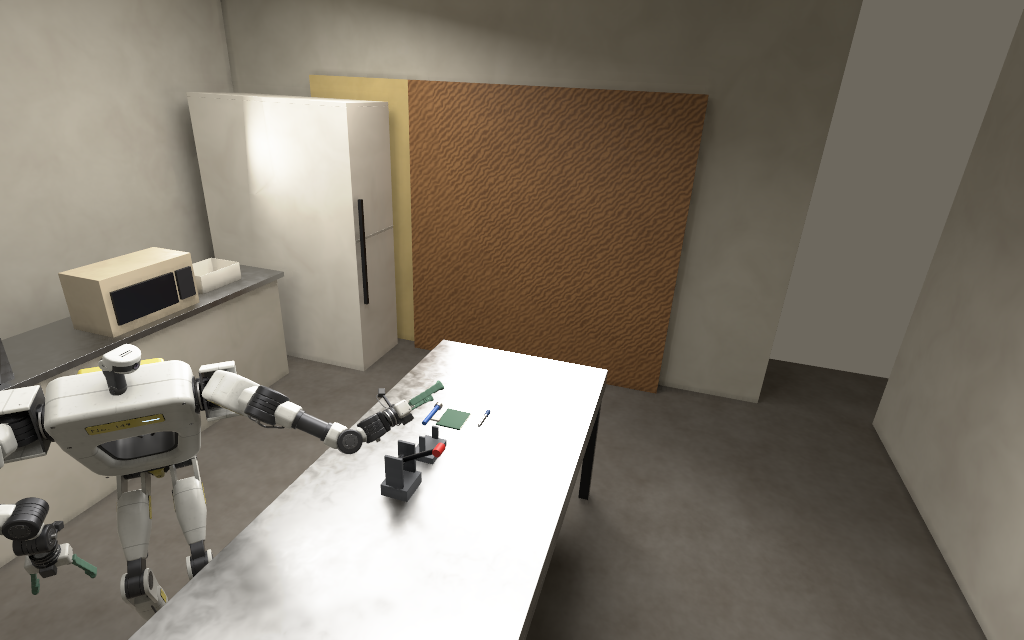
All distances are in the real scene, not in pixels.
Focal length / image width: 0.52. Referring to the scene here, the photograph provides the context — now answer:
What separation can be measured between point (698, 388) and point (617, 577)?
2.178 metres

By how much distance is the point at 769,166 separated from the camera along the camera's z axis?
380.2cm

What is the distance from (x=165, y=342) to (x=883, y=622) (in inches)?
165.58

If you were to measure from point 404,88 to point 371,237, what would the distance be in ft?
3.993

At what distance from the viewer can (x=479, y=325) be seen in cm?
479.5

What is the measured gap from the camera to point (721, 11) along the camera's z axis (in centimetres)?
356.1

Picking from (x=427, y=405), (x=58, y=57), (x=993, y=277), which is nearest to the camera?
(x=427, y=405)

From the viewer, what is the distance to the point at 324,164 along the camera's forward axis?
4023 millimetres

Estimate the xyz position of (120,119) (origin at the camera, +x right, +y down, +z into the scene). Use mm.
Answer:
(-2848, -1459, 3955)

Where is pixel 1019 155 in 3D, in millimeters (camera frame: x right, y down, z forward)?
(2744, -889, 2940)

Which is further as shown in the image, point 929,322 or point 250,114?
point 250,114

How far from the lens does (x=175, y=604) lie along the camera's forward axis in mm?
1574

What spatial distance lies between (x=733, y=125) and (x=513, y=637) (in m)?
3.528

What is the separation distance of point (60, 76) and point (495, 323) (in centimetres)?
344.5

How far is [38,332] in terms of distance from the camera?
121.21 inches

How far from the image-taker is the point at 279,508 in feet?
6.374

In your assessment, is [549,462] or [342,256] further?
[342,256]

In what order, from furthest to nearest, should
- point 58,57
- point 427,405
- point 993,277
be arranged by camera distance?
point 58,57 > point 993,277 > point 427,405

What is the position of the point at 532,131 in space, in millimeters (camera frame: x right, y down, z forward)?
(153, -1404, 4049)

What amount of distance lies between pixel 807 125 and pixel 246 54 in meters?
4.518

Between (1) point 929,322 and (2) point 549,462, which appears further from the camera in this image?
(1) point 929,322

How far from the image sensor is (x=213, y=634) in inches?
58.89

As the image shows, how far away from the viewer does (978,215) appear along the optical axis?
3242mm
